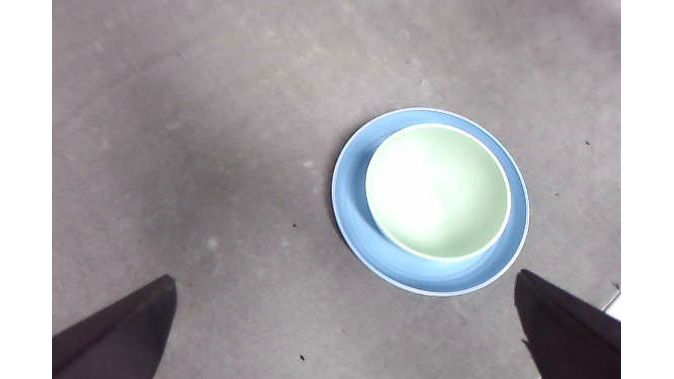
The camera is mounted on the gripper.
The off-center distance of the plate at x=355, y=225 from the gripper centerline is 0.7 cm to the right.
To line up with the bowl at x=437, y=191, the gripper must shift right.
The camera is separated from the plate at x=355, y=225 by 45.6 cm.
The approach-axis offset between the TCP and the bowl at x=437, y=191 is 34.4 cm.
